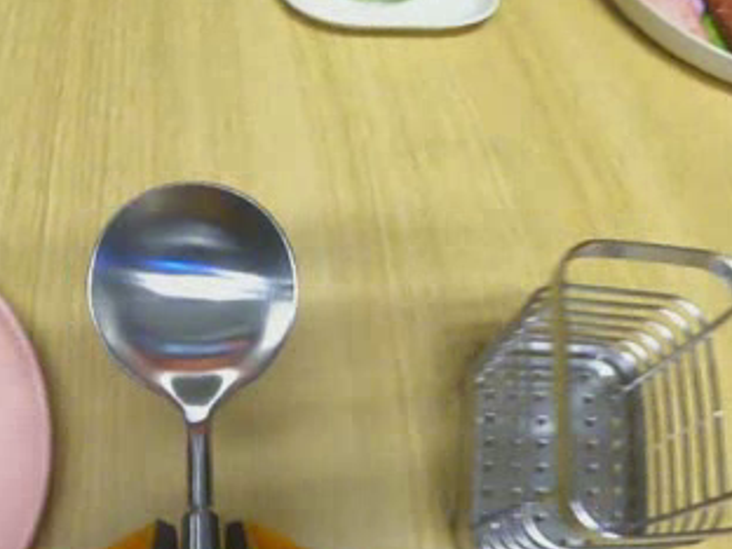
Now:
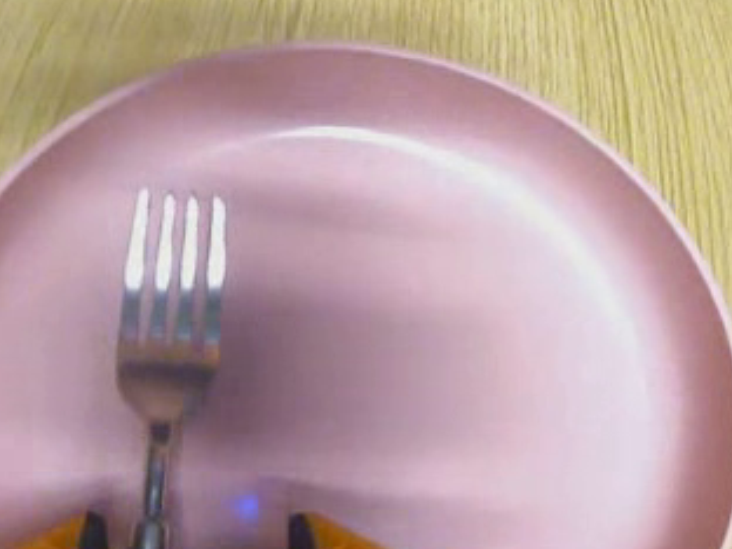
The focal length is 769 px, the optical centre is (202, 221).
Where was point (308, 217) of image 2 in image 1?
out of view
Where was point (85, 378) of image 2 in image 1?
out of view
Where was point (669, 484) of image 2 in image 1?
[38, 478]
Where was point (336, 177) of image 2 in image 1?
out of view
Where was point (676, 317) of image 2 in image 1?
[25, 359]
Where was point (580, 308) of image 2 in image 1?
out of view
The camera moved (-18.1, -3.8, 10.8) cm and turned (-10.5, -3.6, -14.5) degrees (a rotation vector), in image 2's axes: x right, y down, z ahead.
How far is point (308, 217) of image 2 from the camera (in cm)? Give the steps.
In image 1: out of view, so can't triangulate
Depth by eye: about 20.1 cm
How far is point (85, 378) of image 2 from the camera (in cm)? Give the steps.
In image 1: out of view, so can't triangulate
Depth by eye: about 18.0 cm
